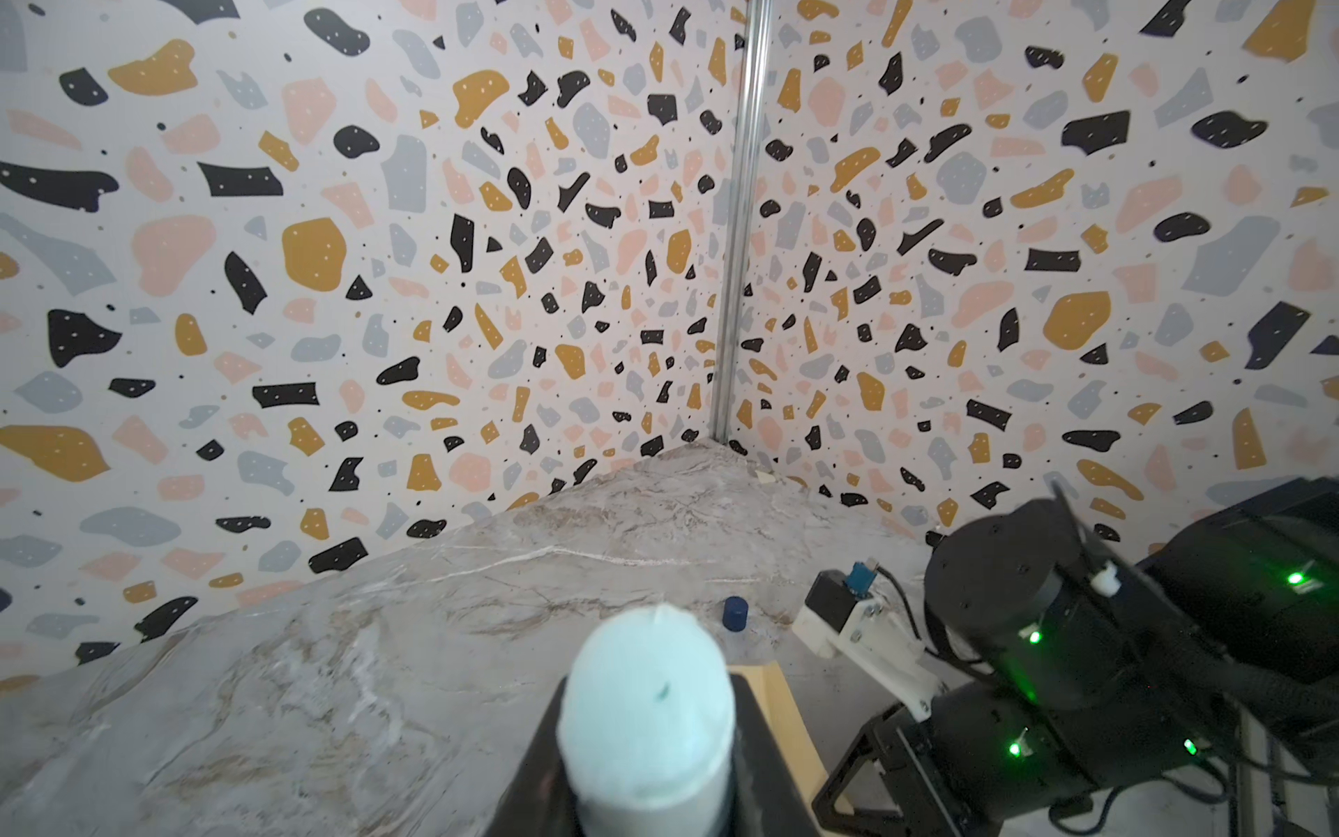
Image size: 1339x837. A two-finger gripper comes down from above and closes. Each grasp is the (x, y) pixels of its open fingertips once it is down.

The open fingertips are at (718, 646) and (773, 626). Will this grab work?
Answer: No

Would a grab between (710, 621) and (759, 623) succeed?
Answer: Yes

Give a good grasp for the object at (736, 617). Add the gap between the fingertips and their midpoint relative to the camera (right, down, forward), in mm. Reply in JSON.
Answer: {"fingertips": [[714, 614], [755, 623]], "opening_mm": 44, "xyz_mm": [80, 179, 506]}

